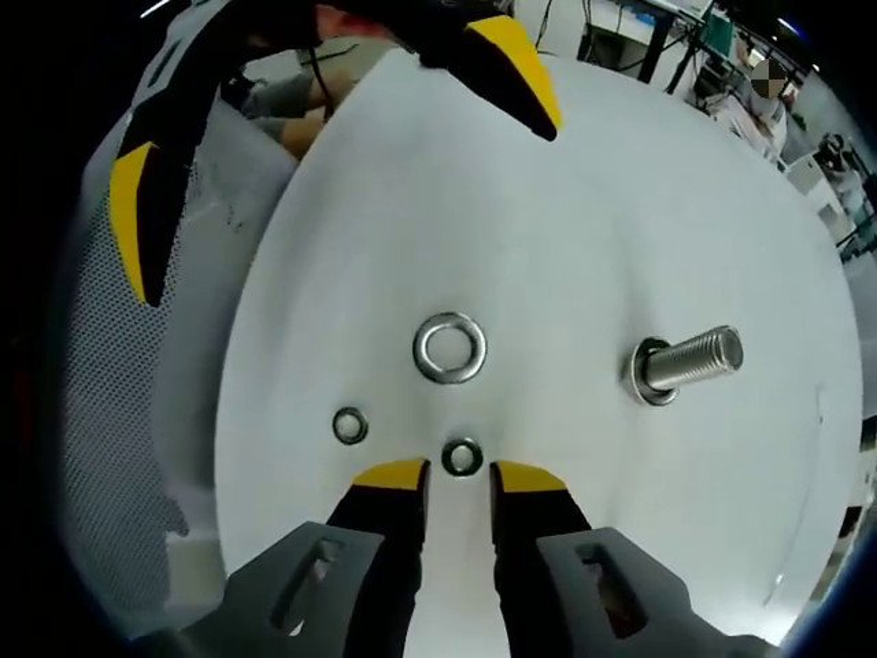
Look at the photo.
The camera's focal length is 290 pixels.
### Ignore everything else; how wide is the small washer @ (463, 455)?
0.7 inches

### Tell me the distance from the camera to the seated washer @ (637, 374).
4.7 inches

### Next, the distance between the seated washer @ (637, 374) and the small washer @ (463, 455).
3.6 inches

